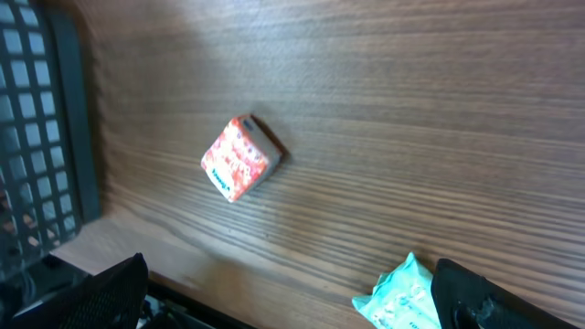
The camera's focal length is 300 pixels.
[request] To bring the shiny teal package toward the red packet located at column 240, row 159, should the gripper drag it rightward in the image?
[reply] No
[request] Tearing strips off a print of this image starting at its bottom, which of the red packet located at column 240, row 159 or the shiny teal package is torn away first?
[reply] The shiny teal package
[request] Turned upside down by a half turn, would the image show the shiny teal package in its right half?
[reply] No
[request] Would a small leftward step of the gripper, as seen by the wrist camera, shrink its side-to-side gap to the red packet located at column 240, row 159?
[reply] Yes
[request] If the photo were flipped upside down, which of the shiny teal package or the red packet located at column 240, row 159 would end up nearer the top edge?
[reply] The shiny teal package
